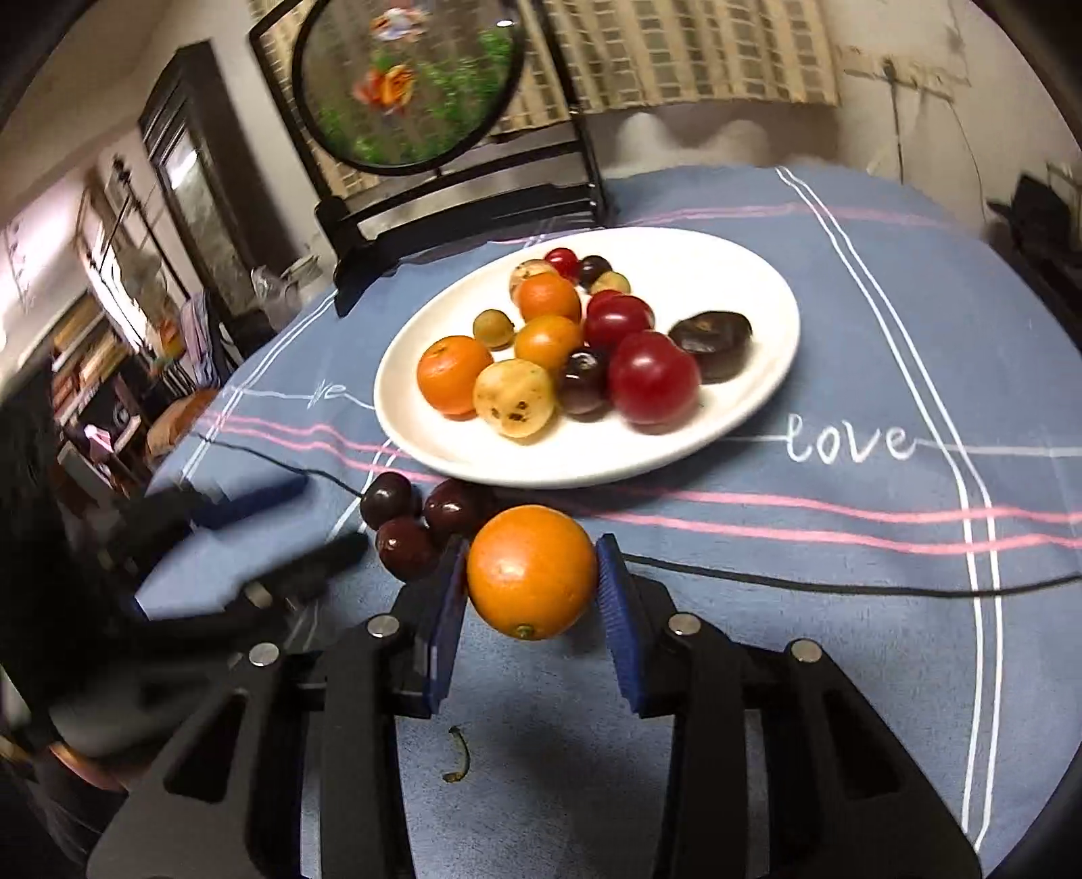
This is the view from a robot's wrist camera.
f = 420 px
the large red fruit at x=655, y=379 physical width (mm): 40
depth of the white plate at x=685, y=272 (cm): 26.2
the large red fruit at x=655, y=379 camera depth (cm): 16.6
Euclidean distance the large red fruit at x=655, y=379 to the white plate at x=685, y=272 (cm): 14.5
